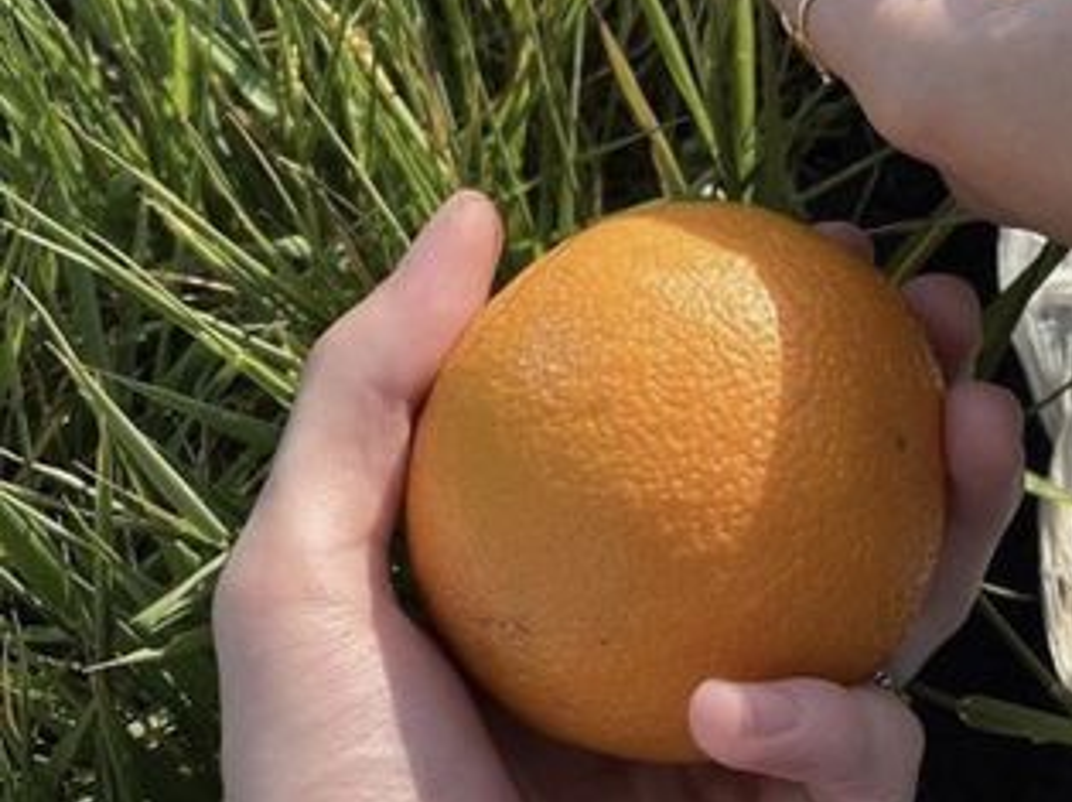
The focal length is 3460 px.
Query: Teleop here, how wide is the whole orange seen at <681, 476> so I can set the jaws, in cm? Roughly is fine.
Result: 8 centimeters
